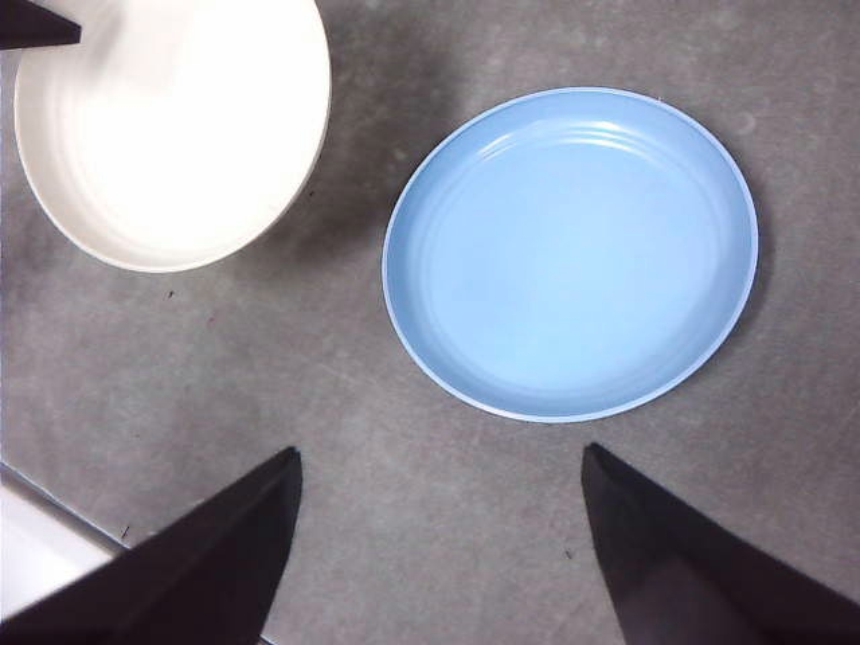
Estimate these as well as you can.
For alignment with the white plate at 168,128, would you move the gripper left or right? left
For alignment with the blue plate at 571,257, would you move the gripper left or right? right
how far forward must the claw go to be level with the blue plate at 571,257
I need it in m. Leave out the unit. 0.232
how about the white plate at 168,128, up or down from the gripper axis in the gripper cam? up
Give me the range from the camera to the white plate at 168,128. I need it in m. Leave out the unit. 0.365
